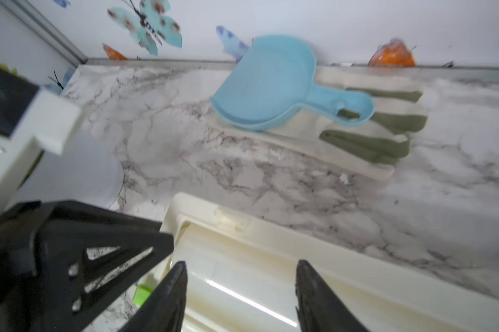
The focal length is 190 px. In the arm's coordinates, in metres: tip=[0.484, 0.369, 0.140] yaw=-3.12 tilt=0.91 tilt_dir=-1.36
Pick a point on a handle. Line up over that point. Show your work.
Handle: pixel (327, 100)
Going straight down, the gripper lands at: (264, 264)
Offset right in the image ≈ 0.085 m
Offset up in the image ≈ 0.160 m
Image right, in the arm's axes = (cos(yaw), sin(yaw)) = (cos(-3.12), sin(-3.12)) = (-1.000, -0.022)
Image up, in the arm's axes = (-sin(yaw), cos(yaw)) = (0.022, -1.000)
Move = offset right * image right + offset up * image up = 0.085 * (-1.000, -0.022) + 0.160 * (0.022, -1.000) = (-0.081, -0.162) m
New position = tip + move = (0.484, 0.369) + (-0.081, -0.162) = (0.403, 0.207) m
Length of the move = sqrt((-0.081)^2 + (-0.162)^2) = 0.181 m
Lined up before moving (within 0.02 m)? 0.181 >= 0.02, so no
